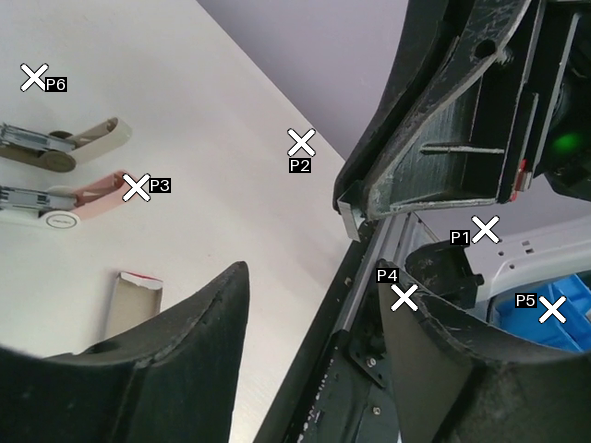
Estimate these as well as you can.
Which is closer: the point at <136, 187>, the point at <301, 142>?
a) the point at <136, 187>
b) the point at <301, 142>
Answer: a
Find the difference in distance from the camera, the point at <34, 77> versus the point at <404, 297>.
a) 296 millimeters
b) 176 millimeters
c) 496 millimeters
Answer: a
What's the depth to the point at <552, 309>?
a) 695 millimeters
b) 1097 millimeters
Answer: a
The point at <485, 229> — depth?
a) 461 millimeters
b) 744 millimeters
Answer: b
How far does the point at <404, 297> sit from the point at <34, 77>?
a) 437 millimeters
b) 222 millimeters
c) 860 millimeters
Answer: a
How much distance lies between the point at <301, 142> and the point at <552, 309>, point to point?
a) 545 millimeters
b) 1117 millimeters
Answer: a
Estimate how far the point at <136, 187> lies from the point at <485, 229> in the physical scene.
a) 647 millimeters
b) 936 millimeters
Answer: a
